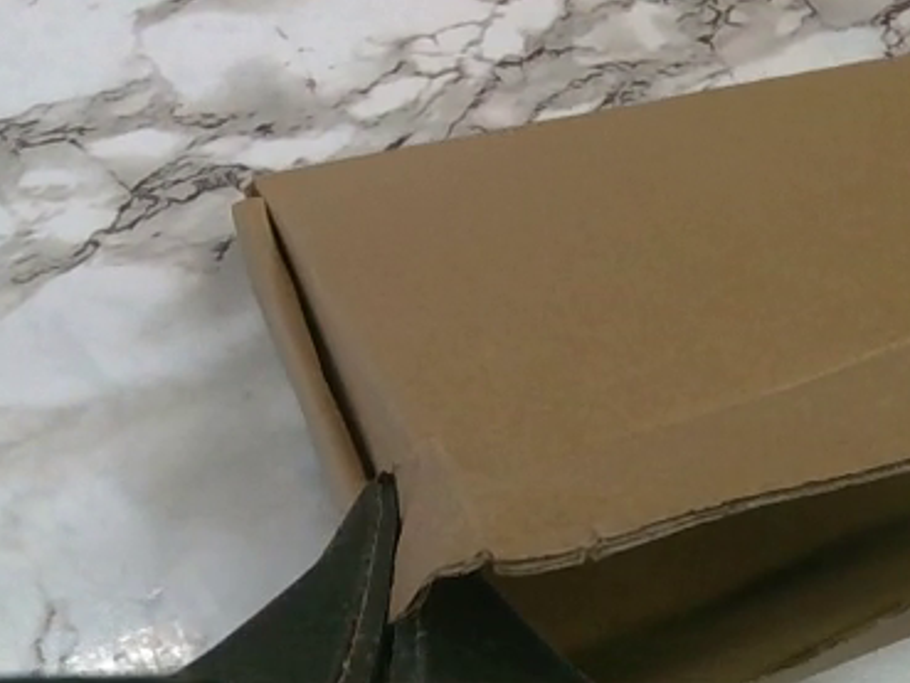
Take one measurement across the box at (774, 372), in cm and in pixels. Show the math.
Real span ≈ 14.7 cm
Opposite edges: (721, 89), (828, 661)
Span in the image = sqrt((828 - 721)^2 + (661 - 89)^2) = 582 px
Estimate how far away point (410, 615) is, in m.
0.095
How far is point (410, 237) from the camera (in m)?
0.190
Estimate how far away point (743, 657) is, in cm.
20.8
